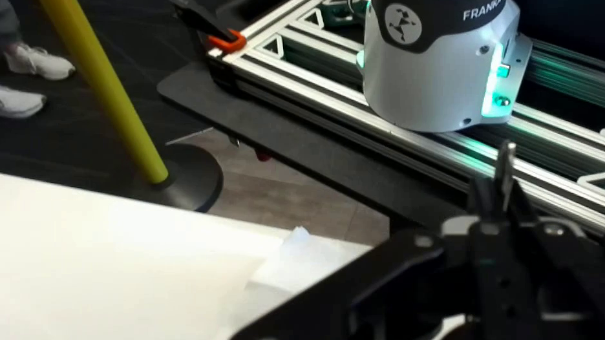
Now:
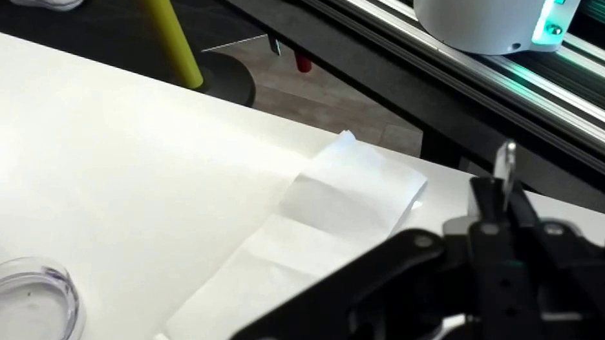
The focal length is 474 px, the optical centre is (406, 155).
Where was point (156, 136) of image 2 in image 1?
[97, 255]
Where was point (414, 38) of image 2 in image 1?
[366, 123]
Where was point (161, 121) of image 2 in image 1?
[103, 239]
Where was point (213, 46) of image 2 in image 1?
[178, 138]
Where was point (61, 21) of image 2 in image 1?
[20, 128]
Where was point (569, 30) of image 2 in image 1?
[517, 99]
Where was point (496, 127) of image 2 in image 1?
[457, 203]
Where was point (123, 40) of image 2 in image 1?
[85, 141]
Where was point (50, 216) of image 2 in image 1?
out of view
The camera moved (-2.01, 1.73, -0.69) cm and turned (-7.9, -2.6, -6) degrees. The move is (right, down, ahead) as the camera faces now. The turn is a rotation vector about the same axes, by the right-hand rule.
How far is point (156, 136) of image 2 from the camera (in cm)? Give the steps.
Match in image 1: (97, 255)
Lens distortion: small
With the camera's turn undone = (97, 255) rotated by (7.9, 2.6, 6) degrees = (126, 156)
Disparity in x = 126 - 156 = -30 px
Pixels from centre = 126 - 406 = -280 px
Depth = (focal length * move right - pixels from centre * move ahead) / disparity = (474 * (-2.01) - (-280) * (-0.69)) / (-30) = (-952.74 - 193.2) / (-30) = -1145.94 / (-30) = 38.2 cm
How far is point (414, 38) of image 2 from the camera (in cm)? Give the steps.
Match in image 1: (366, 123)
Lens distortion: small
With the camera's turn undone = (366, 123) rotated by (7.9, 2.6, 6) degrees = (394, 54)
Disparity in x = 394 - 414 = -20 px
Pixels from centre = 394 - 406 = -12 px
Depth = (focal length * move right - pixels from centre * move ahead) / disparity = (474 * (-2.01) - (-12) * (-0.69)) / (-20) = (-952.74 - 8.28) / (-20) = -961.02 / (-20) = 48.1 cm
